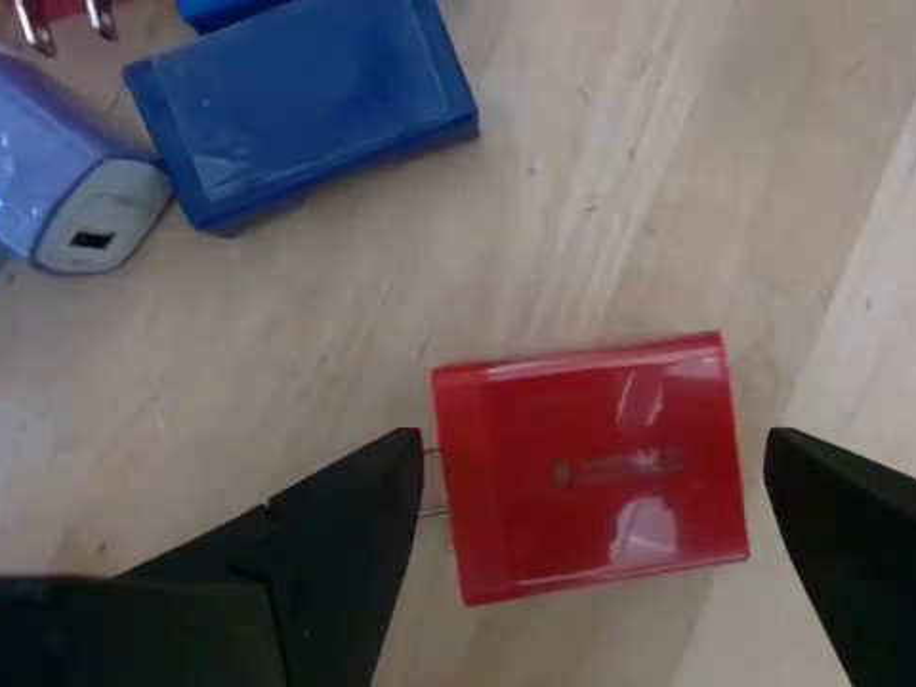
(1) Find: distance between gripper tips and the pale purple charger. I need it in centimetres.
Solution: 10.6 cm
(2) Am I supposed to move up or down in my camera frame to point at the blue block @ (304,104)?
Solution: up
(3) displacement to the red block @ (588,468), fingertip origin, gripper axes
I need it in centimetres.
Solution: 0.1 cm left, 0.2 cm down, 0.2 cm back
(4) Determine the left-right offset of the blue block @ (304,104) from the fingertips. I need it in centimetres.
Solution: 5.3 cm left
